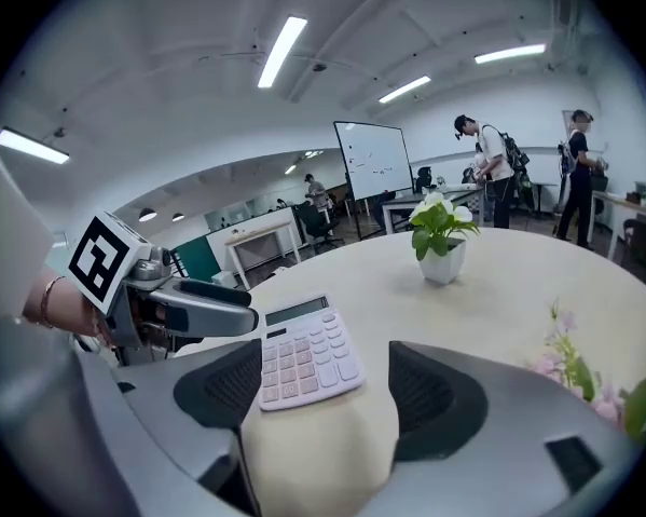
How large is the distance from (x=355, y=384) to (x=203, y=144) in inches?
159.54

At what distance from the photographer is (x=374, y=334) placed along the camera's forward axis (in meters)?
0.211

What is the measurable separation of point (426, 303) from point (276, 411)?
254mm

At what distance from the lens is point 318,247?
3460mm

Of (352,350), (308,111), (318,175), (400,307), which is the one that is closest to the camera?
(352,350)

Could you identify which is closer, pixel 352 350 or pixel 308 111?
pixel 352 350

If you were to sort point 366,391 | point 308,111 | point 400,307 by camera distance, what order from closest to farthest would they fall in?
1. point 366,391
2. point 400,307
3. point 308,111

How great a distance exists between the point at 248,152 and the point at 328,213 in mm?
2409

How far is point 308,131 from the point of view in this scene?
3.401 m

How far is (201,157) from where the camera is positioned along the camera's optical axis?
8.055 feet

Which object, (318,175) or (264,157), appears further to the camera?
(318,175)

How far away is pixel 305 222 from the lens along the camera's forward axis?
11.463 feet

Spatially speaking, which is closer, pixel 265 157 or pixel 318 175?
pixel 265 157

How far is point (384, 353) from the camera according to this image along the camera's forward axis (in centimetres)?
17.7

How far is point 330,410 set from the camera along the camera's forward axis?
12.8cm

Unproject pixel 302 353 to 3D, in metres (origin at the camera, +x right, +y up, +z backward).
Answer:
(-0.025, -0.116, -0.182)

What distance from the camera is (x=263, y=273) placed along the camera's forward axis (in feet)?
9.661

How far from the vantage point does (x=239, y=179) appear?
4.339 metres

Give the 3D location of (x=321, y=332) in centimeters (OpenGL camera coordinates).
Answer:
(-0.1, -9.8, -20.4)

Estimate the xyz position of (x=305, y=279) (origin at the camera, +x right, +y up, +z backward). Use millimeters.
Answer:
(-48, -58, -454)

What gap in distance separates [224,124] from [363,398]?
4224 millimetres

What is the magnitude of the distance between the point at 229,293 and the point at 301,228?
369.7 centimetres

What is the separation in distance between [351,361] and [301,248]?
3.711m
